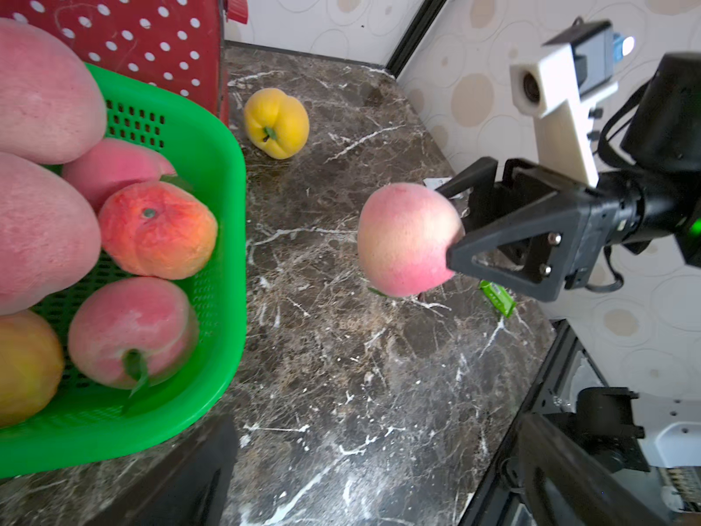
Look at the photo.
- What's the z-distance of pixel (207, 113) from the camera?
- 28.8 cm from the camera.
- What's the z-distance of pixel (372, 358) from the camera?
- 37.5 cm from the camera.
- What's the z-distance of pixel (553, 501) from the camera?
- 7.6 cm from the camera.
